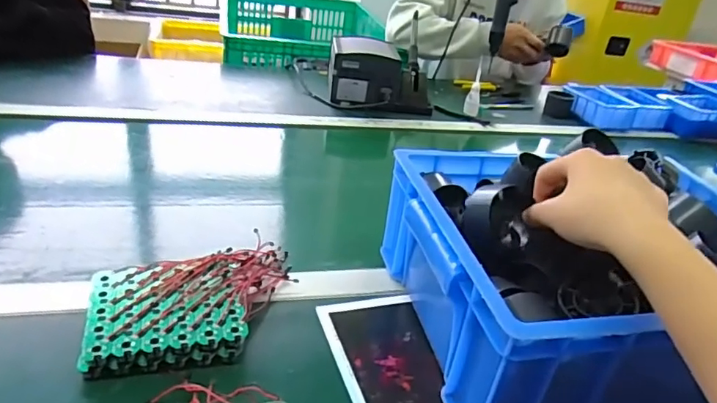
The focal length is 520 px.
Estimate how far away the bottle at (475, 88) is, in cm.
104.1
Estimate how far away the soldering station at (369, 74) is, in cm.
100.8
